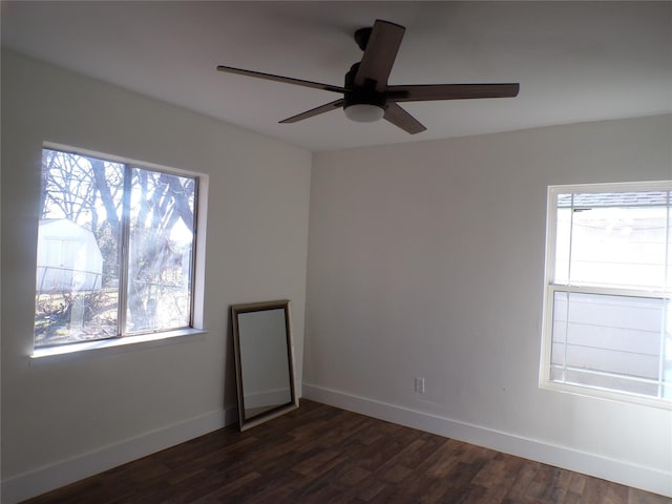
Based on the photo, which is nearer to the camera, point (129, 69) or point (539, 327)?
point (129, 69)

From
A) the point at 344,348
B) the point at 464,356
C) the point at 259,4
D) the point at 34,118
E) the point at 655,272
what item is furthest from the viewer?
the point at 344,348

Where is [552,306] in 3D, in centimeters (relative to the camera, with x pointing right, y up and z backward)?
(167, -42, -325)

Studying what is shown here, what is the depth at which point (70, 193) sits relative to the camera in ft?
8.72

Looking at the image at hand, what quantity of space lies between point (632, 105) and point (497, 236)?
48.5 inches

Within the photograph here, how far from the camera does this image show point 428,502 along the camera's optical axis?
2588 mm

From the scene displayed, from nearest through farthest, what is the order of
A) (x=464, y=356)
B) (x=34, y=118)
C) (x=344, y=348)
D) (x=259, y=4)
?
(x=259, y=4), (x=34, y=118), (x=464, y=356), (x=344, y=348)

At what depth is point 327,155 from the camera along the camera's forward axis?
4.33 metres

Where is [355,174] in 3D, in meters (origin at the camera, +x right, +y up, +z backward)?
(0.19, 0.76, -4.13)

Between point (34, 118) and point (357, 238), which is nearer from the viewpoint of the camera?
point (34, 118)

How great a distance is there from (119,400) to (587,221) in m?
3.57

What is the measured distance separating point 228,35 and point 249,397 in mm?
2822

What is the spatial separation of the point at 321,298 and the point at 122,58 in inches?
108

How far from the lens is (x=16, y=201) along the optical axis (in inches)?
91.3

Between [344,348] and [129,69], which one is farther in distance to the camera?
[344,348]

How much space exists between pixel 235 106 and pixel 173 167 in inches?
25.5

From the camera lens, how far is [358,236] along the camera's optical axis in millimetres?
4113

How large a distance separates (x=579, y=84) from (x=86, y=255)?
10.5 feet

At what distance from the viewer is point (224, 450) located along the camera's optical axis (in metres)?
3.11

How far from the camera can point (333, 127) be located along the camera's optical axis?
11.3 feet

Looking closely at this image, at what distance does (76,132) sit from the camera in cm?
256

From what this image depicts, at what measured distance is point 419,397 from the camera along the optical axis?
371 cm

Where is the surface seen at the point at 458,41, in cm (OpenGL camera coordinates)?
(57, 99, -197)
